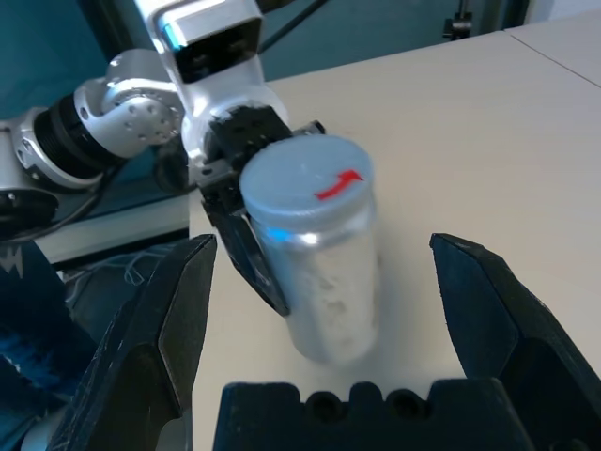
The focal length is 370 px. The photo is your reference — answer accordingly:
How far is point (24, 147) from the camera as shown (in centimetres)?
25.2

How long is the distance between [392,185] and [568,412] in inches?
14.79

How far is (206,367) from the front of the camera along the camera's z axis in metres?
0.296

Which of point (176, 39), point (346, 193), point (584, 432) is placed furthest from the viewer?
point (176, 39)

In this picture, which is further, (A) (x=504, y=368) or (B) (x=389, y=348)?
(B) (x=389, y=348)

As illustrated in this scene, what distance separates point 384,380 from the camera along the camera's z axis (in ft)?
0.888

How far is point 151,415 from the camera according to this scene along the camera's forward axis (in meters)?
0.080

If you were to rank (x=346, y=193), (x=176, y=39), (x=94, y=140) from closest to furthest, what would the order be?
1. (x=346, y=193)
2. (x=176, y=39)
3. (x=94, y=140)

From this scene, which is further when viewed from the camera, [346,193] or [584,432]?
[346,193]

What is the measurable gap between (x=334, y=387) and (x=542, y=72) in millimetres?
578

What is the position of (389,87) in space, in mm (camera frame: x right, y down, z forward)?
(152, -221, 600)

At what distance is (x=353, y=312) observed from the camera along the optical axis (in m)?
0.172

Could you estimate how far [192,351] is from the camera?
97 mm

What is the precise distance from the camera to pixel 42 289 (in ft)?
2.421

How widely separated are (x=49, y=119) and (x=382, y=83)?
509 mm

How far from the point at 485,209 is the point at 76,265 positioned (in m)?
1.238

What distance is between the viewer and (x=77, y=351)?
0.864 metres

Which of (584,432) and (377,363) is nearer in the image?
(584,432)

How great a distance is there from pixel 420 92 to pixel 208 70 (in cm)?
46.6

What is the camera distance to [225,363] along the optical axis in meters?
0.297

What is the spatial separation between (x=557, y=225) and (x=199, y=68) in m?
0.351

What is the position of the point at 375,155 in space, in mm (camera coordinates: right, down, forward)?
(102, -88, 474)

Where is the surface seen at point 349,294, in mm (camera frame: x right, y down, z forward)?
(24, 31, 163)
